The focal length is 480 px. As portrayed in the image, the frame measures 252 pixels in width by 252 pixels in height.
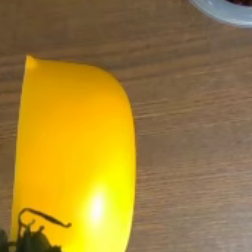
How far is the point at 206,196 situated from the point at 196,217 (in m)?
0.015

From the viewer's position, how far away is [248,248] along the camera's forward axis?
1.162 ft

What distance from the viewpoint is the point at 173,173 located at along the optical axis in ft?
1.147

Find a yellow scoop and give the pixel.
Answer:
(78, 162)

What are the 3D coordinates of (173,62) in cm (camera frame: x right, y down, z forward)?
(3.2, -4.5, 34.6)

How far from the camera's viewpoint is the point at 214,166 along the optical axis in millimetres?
350

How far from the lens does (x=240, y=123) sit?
0.350m

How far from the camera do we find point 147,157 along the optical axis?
34.8cm

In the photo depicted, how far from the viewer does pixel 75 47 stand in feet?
1.122

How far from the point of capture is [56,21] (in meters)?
0.341

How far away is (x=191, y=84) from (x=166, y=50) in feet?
0.095

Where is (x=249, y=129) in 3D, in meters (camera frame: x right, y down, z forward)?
(0.081, 0.001, 0.350)

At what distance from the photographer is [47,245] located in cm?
8.6
